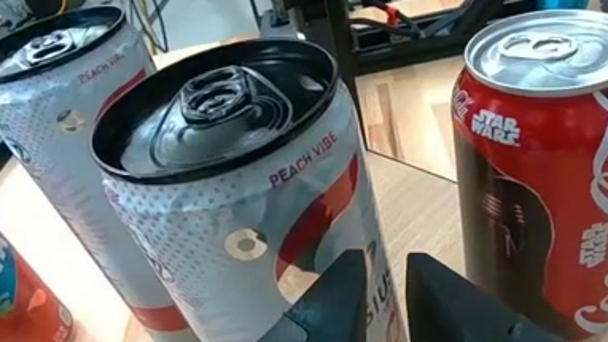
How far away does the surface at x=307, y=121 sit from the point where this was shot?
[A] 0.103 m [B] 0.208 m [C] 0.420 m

[A] 0.103 m

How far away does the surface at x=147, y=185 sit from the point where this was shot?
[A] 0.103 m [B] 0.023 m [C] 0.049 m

[A] 0.103 m

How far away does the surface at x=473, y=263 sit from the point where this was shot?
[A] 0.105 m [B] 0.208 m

[B] 0.208 m

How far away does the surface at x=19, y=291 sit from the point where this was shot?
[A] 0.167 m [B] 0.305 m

[B] 0.305 m

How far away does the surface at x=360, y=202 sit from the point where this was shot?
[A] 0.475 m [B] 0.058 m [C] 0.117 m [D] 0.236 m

[C] 0.117 m

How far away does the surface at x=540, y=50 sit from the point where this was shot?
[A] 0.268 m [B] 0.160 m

[B] 0.160 m

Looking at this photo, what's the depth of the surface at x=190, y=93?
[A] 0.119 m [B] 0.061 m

[A] 0.119 m

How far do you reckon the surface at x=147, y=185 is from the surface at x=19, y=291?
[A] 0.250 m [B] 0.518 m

[A] 0.250 m

